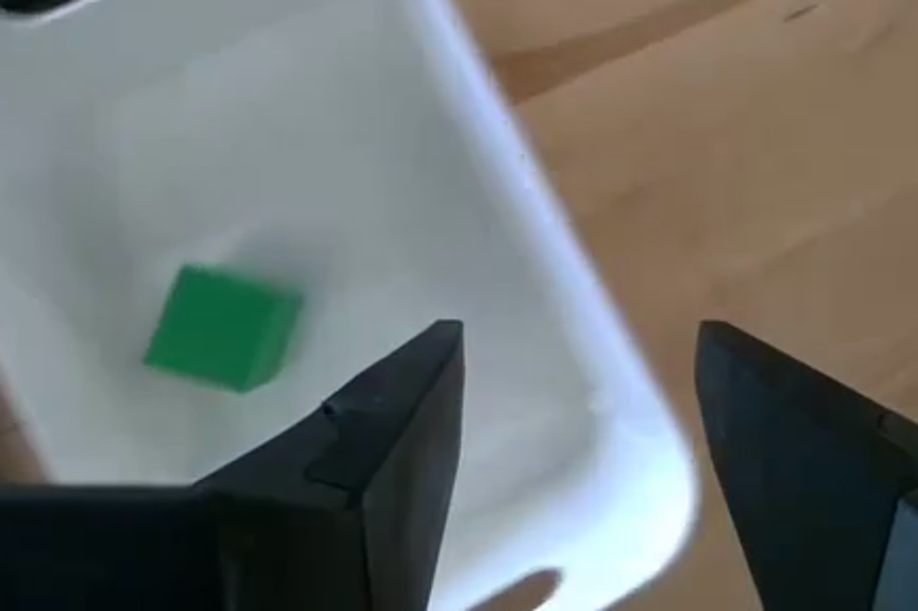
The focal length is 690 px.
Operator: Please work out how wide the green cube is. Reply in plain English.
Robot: The breadth of the green cube is about 0.038 m.
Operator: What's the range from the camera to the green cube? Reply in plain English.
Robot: The distance between the lens and the green cube is 0.199 m.
